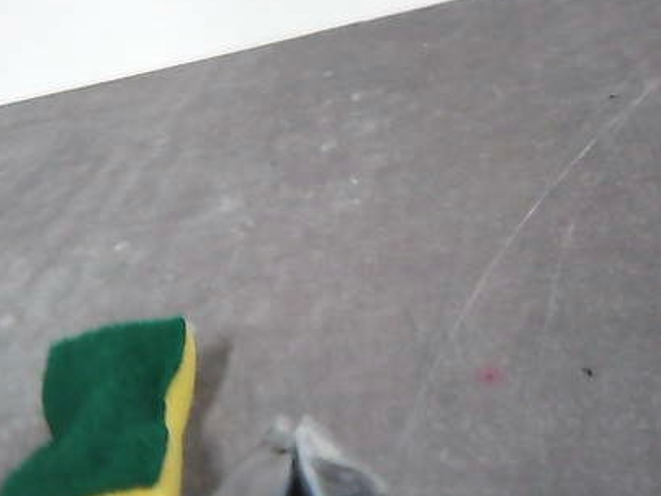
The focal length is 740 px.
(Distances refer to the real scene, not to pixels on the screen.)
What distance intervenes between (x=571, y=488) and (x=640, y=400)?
0.159ft

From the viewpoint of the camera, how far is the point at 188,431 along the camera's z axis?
318 millimetres

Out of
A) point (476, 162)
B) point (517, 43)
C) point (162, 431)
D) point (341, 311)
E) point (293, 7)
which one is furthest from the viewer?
point (293, 7)

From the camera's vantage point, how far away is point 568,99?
49.9 cm

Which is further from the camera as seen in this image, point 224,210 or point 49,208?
point 49,208

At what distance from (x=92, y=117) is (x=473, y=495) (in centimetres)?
59.1

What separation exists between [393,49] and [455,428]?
0.455 metres

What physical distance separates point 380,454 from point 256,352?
9.4cm

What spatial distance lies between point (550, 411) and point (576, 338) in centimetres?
4.3

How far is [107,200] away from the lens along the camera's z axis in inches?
21.58

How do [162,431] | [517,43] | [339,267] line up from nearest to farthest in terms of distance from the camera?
[162,431], [339,267], [517,43]

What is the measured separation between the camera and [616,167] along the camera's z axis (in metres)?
0.414

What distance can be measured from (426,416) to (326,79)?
0.415m

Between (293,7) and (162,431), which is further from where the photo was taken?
(293,7)

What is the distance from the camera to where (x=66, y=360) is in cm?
32.0

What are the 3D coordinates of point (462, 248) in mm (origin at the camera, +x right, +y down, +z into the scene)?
(68, 0, 384)

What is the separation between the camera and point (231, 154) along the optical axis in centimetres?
56.2

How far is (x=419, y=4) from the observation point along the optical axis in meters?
0.760

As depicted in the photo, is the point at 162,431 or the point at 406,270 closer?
the point at 162,431

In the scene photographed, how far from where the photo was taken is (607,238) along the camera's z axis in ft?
1.188

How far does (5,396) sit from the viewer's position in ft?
1.218

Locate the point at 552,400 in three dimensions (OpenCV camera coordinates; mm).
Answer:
(85, 59, 285)

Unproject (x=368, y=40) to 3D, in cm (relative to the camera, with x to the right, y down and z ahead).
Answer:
(3.5, -19.3, 70.8)
